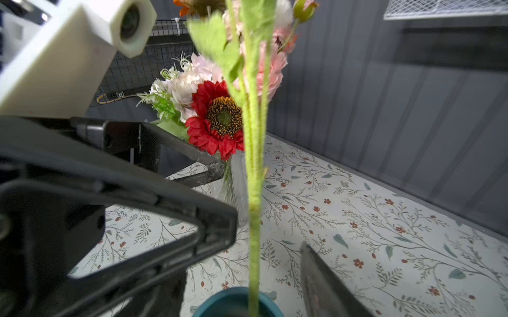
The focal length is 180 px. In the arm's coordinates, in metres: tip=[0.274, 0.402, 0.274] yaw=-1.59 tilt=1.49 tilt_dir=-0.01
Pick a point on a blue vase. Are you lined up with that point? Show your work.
Blue vase: pixel (226, 304)
Spot straight below the gripper: (246, 298)
Gap right in the picture ≈ -0.014 m
Gap up in the picture ≈ 0.001 m
Picture right, in the arm's axes = (cos(yaw), sin(yaw)) = (cos(-1.59), sin(-1.59)) = (-0.019, -1.000)
Picture up, in the arm's axes = (-sin(yaw), cos(yaw)) = (1.000, -0.019)
Move = gap right · picture right + gap up · picture up = -0.014 · (-0.019, -1.000) + 0.001 · (1.000, -0.019) = (0.001, 0.014) m
Target = tip + move = (0.274, 0.402) + (0.001, 0.014) = (0.275, 0.416) m
Distance to move = √(0.001² + 0.014²) = 0.014 m
Lined up (within 0.02 m)? 0.014 < 0.02, so yes
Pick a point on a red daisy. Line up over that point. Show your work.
Red daisy: pixel (216, 132)
Spot straight below the gripper: (246, 298)
Gap right in the picture ≈ -0.035 m
Gap up in the picture ≈ 0.151 m
Picture right, in the arm's axes = (cos(yaw), sin(yaw)) = (cos(-1.59), sin(-1.59)) = (-0.019, -1.000)
Picture up, in the arm's axes = (-sin(yaw), cos(yaw)) = (1.000, -0.019)
Move = gap right · picture right + gap up · picture up = -0.035 · (-0.019, -1.000) + 0.151 · (1.000, -0.019) = (0.152, 0.032) m
Target = tip + move = (0.274, 0.402) + (0.152, 0.032) = (0.426, 0.434) m
Distance to move = √(0.152² + 0.032²) = 0.155 m
Lined up already (within 0.02 m)? 0.155 ≥ 0.02, so no
